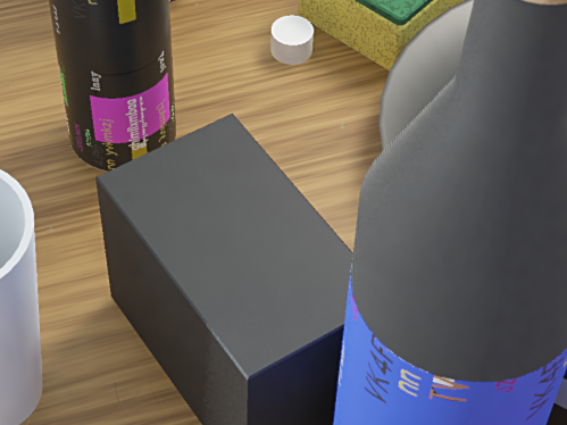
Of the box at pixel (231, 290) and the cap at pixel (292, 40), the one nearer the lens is the box.
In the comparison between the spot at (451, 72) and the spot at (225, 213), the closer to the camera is the spot at (225, 213).
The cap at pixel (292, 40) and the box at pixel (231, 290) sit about 8.7 inches from each other.
